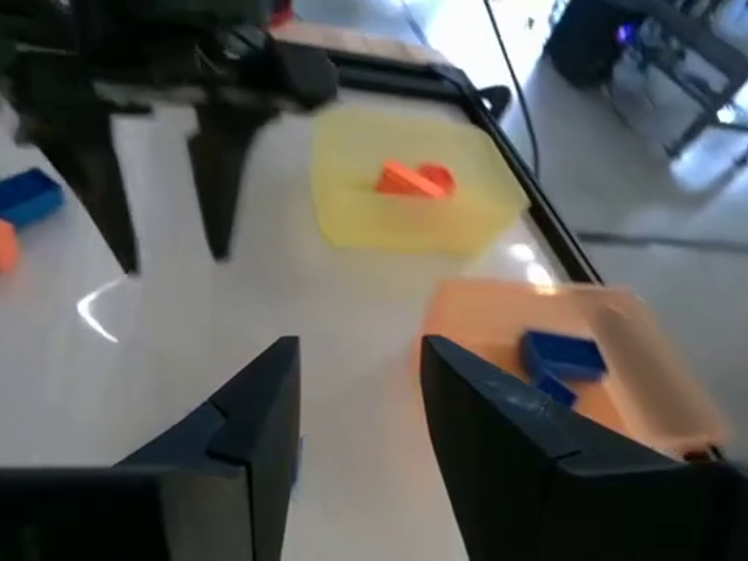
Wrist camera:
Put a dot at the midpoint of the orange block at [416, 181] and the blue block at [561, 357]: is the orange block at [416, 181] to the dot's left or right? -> left
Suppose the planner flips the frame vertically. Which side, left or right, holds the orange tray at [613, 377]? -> right
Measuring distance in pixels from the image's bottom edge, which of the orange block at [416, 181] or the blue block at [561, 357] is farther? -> the orange block
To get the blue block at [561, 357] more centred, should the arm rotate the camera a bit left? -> no
